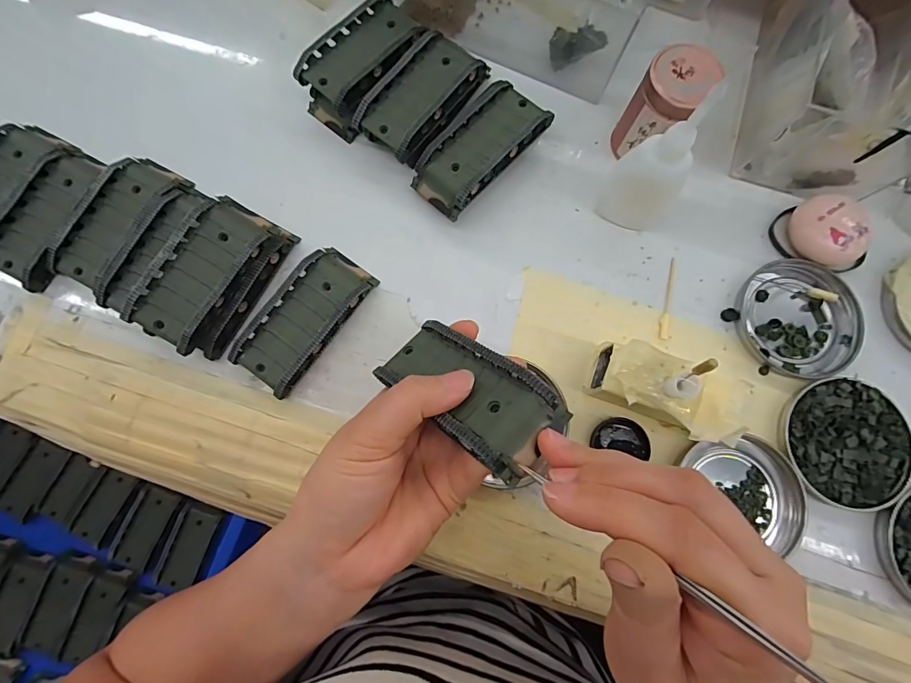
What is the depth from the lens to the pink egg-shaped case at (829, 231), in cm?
28.5
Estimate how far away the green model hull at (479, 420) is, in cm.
20.5
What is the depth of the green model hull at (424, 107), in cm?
29.5
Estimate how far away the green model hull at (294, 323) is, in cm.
27.5
